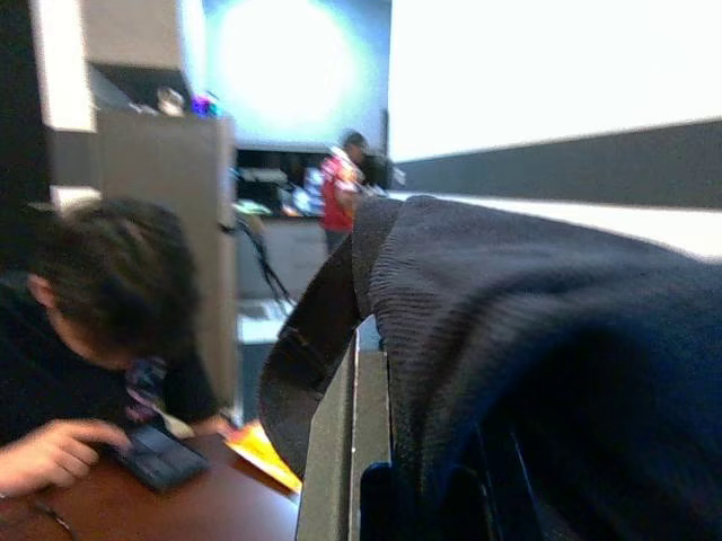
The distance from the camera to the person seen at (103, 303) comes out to 21.1 inches.
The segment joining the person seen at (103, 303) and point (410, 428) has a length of 22.1 inches.
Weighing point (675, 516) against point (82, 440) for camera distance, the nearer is point (675, 516).
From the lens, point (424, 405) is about 2.7 inches away.
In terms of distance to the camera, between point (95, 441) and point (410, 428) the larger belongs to point (95, 441).
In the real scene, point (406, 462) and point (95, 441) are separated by 27.6 inches, point to point.
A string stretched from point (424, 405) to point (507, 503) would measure 0.7 inches.
